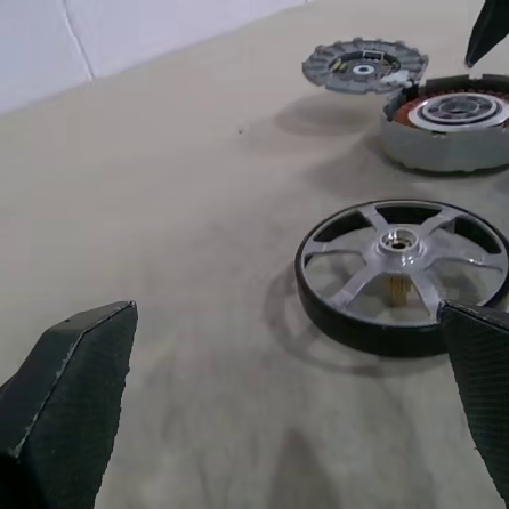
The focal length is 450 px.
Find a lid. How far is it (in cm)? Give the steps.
Pixel: (358, 67)
Opposite edges: (303, 66), (426, 66)
Size in the image = 426 - 303 = 123 px
Actual size ≈ 8.9 cm
Distance = focal length · actual size / size in the image = 450 · 8.9 / 123 = 32.6 cm
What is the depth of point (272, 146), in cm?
34.0
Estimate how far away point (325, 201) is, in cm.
27.0
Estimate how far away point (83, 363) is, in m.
0.07
